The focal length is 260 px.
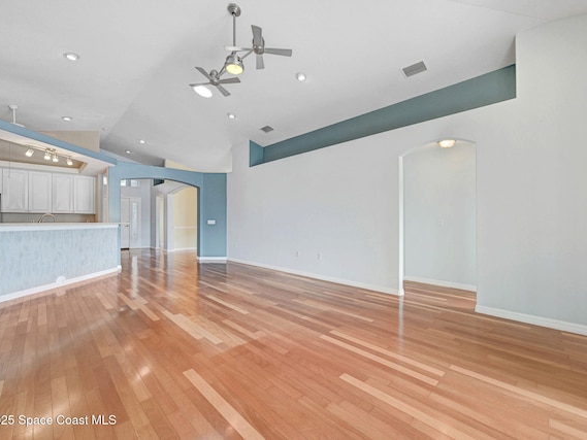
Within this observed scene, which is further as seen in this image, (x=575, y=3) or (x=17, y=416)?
(x=575, y=3)

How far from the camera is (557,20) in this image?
2720 mm

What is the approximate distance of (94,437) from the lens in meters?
1.41

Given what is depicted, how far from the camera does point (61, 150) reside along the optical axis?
5.18m

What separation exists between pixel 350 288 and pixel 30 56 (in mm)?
6093

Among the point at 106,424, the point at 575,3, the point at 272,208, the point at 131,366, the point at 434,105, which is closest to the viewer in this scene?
the point at 106,424

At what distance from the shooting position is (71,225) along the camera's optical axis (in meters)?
5.06

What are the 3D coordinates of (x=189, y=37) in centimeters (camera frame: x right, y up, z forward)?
(-151, 267, 385)

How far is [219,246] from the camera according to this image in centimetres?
822

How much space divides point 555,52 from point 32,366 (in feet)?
19.3

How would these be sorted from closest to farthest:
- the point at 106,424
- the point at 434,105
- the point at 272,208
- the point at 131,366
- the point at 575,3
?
1. the point at 106,424
2. the point at 131,366
3. the point at 575,3
4. the point at 434,105
5. the point at 272,208

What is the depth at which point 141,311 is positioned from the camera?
348 centimetres

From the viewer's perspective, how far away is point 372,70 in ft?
12.6

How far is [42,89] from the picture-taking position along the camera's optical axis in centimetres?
490

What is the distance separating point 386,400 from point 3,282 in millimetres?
5314

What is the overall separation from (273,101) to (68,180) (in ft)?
19.1

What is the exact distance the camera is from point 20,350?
96.0 inches

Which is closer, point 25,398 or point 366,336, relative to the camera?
point 25,398

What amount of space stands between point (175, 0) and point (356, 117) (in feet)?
10.8

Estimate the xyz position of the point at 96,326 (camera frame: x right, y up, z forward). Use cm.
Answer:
(-219, -119, 301)

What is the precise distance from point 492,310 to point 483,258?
0.66 m

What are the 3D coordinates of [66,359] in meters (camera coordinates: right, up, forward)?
(-1.90, -1.17, 2.27)

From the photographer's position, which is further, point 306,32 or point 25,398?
point 306,32
